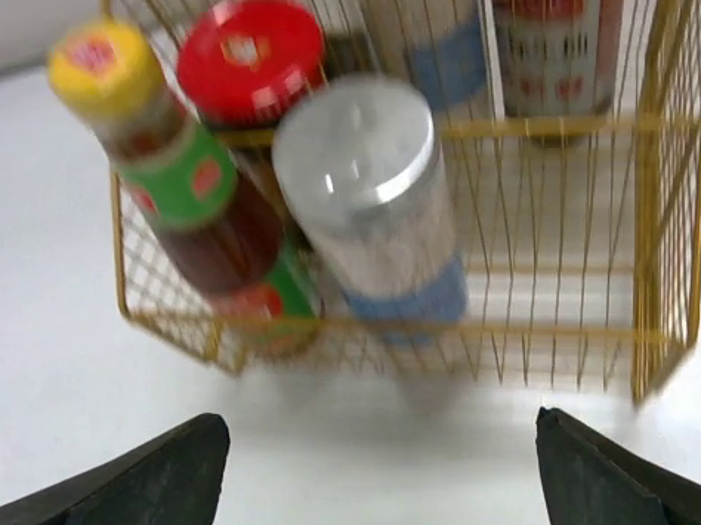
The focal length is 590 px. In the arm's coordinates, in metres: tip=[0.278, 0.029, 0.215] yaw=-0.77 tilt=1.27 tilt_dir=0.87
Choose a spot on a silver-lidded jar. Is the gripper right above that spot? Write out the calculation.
Silver-lidded jar: at (357, 151)
Where the gripper would land: (477, 512)
Error right in the picture ~ -0.011 m
Error up in the picture ~ 0.096 m
Picture right, in the arm's axes = (cos(yaw), sin(yaw)) = (cos(-0.77), sin(-0.77)) = (0.718, -0.696)
Picture up, in the arm's axes = (-sin(yaw), cos(yaw)) = (0.696, 0.718)
Move = error right * picture right + error up * picture up = -0.011 * (0.718, -0.696) + 0.096 * (0.696, 0.718) = (0.059, 0.077) m
Goal = tip + move = (0.278, 0.029) + (0.059, 0.077) = (0.337, 0.106) m
Distance to move = sqrt(0.059**2 + 0.077**2) = 0.097 m
Lined up (within 0.02 m)? 0.097 >= 0.02, so no
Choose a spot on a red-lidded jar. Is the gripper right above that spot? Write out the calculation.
Red-lidded jar: at (252, 53)
Where the gripper would land: (477, 512)
Error right in the picture ~ -0.062 m
Error up in the picture ~ 0.168 m
Picture right, in the arm's axes = (cos(yaw), sin(yaw)) = (cos(-0.77), sin(-0.77)) = (0.718, -0.696)
Picture up, in the arm's axes = (-sin(yaw), cos(yaw)) = (0.696, 0.718)
Move = error right * picture right + error up * picture up = -0.062 * (0.718, -0.696) + 0.168 * (0.696, 0.718) = (0.072, 0.164) m
Goal = tip + move = (0.278, 0.029) + (0.072, 0.164) = (0.350, 0.193) m
Distance to move = sqrt(0.072**2 + 0.164**2) = 0.179 m
Lined up (within 0.02 m)? 0.179 >= 0.02, so no
